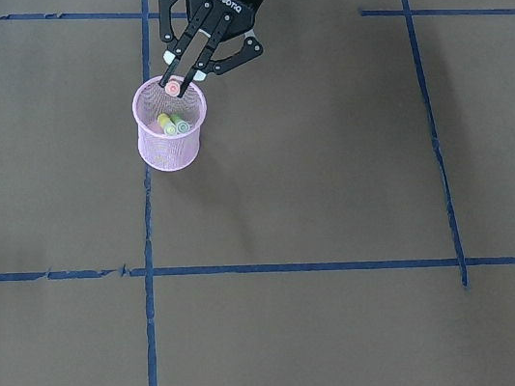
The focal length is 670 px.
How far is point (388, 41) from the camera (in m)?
1.001
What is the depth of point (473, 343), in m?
0.815
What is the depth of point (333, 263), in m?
0.849
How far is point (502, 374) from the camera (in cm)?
80.3
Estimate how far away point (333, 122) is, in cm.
93.3
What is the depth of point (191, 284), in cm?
82.8
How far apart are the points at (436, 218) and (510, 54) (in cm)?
31.0
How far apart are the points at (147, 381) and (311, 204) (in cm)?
31.1
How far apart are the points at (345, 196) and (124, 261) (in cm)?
30.4
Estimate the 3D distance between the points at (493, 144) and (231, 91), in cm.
37.2
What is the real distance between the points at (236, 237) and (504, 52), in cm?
51.3
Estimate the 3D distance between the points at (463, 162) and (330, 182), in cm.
19.0
